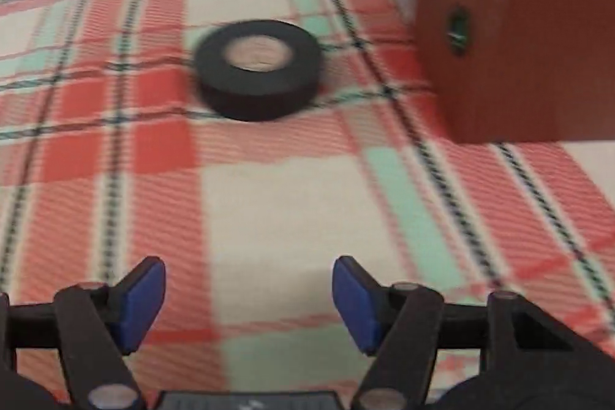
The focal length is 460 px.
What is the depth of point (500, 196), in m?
0.193
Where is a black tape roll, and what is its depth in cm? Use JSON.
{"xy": [258, 70], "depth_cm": 24.6}
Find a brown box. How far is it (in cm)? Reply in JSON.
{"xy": [564, 15], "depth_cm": 15.1}
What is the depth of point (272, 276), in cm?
17.4
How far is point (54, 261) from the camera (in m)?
0.182
